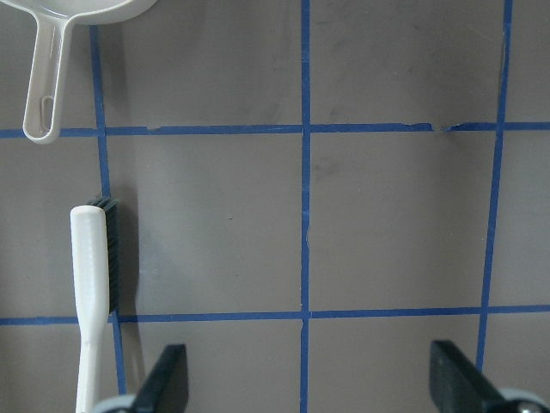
1. Please tell me the depth of pixel (x=182, y=33) as seen from the camera. Report lengths in centimeters. Answer in JSON.
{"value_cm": 45.2}
2. Please tell me the depth of pixel (x=318, y=342) as seen from the camera. Report lengths in centimeters. Answer in JSON.
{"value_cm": 52.4}
3. Please tell me the depth of pixel (x=323, y=150) as seen from the camera. Report lengths in centimeters. Answer in JSON.
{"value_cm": 48.0}
4. Please tell me the depth of pixel (x=187, y=180) as seen from the camera. Report lengths in centimeters. Answer in JSON.
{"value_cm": 48.2}
